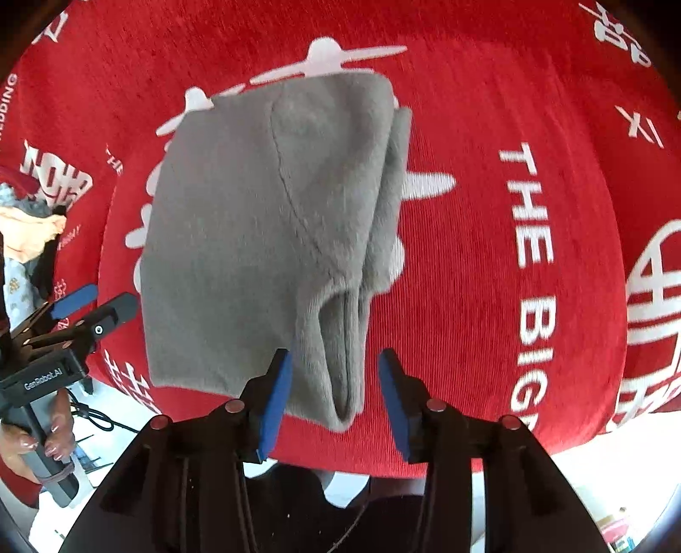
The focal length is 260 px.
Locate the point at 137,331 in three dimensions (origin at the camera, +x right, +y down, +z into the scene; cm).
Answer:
(-25.0, 5.4, 26.1)

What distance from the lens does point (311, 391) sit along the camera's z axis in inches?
5.37

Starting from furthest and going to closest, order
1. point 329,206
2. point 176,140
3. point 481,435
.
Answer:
point 176,140 > point 329,206 > point 481,435

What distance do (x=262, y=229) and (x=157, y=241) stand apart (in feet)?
0.357

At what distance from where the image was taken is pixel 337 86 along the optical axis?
0.145 metres

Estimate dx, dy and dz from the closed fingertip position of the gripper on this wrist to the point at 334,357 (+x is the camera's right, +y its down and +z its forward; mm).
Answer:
(-1, 3, 19)

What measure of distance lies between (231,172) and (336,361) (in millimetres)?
142

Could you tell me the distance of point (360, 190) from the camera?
5.08 inches

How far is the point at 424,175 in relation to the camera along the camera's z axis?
0.541 ft

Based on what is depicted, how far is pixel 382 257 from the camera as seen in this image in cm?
15.2

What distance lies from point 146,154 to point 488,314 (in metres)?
0.460

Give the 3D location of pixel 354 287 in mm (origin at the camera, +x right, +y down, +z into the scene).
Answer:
(10, -1, 131)

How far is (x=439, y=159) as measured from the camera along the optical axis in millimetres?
163

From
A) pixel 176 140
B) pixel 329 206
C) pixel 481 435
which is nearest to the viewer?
pixel 481 435

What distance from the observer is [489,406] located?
151 millimetres

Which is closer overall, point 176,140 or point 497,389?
point 497,389

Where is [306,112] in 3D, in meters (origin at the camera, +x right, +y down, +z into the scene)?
(-0.019, -0.117, 0.146)

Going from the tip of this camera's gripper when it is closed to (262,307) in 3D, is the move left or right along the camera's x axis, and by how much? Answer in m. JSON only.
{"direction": "left", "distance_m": 0.043}

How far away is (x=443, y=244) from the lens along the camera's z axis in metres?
0.160

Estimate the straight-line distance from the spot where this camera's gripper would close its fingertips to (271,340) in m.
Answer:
0.043

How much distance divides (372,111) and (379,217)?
0.222 ft

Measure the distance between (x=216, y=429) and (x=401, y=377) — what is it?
0.069 meters

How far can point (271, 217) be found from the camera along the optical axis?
0.144m

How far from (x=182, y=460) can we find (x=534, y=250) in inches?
8.58

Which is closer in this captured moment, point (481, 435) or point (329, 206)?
point (481, 435)

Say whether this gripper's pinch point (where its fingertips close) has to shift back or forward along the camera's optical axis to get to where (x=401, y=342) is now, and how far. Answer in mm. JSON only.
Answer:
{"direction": "forward", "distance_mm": 37}
